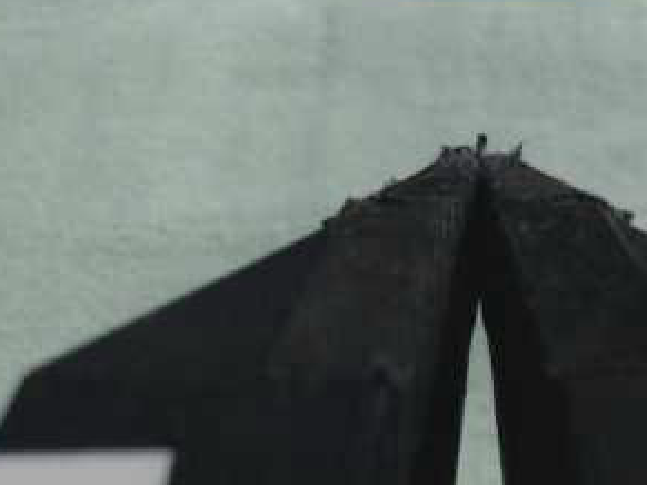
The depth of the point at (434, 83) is 53.5 centimeters.
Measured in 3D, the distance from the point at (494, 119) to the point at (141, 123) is 13.0 centimeters.
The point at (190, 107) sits 52.9 centimeters from the camera.
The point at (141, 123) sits 52.4 centimeters from the camera.
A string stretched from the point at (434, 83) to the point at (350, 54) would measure 3.8 centimeters.
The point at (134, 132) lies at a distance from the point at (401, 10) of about 12.6 centimeters.
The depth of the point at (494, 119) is 51.6 centimeters.
